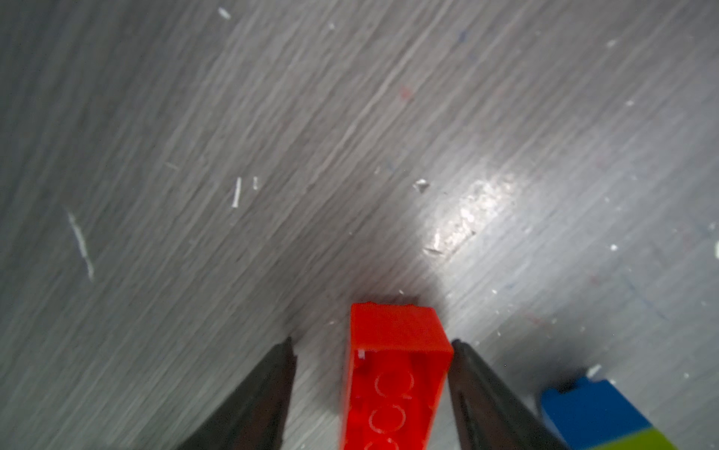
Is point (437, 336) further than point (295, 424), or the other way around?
point (295, 424)

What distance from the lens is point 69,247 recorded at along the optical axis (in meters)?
0.080

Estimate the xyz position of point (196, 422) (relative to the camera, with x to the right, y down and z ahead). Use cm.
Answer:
(-7.3, 8.3, 10.7)

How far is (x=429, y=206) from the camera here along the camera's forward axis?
8.6 centimetres

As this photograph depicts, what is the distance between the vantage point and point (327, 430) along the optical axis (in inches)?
4.53

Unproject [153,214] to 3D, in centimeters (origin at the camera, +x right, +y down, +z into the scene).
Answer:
(-6.7, -0.1, 7.9)

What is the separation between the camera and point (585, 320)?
107mm

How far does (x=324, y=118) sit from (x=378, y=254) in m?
0.046

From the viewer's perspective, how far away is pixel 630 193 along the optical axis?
3.57 inches

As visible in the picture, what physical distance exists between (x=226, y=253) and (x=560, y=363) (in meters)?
0.148

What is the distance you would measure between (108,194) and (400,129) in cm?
9.1

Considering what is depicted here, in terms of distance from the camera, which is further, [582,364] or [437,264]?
[582,364]

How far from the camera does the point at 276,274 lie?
89 millimetres

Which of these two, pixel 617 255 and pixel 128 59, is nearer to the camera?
pixel 128 59

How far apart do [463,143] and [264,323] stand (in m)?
0.092

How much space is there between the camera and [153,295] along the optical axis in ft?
0.288

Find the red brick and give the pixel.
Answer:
(397, 389)

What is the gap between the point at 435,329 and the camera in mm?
82
